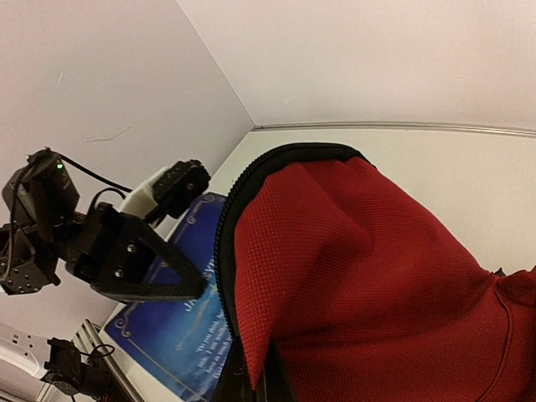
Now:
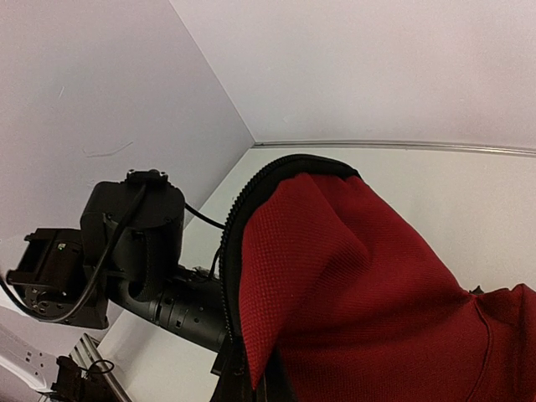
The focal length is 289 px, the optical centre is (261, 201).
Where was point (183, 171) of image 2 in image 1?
[183, 154]
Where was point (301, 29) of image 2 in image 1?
[300, 10]
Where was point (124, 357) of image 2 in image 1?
hidden
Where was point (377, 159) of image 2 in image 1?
[378, 140]
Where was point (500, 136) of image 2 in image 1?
[502, 117]
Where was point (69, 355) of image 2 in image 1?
[71, 341]
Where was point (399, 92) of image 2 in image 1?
[400, 72]
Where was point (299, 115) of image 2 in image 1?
[299, 97]
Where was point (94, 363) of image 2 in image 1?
[95, 348]
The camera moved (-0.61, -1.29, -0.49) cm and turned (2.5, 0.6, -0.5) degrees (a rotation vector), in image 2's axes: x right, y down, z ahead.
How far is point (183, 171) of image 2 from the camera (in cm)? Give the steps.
Match in image 1: (183, 154)
Lens distortion: small
Corrected for the turn = (183, 154) rotated by (-2.5, -0.6, 0.5) degrees = (181, 166)
Shift in y = 166 − 171 = -5 px, too small to triangulate
Depth ≈ 74.3 cm
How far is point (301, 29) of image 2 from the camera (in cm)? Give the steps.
Match in image 1: (300, 10)
Lens distortion: too large to triangulate
Depth ≈ 53.2 cm
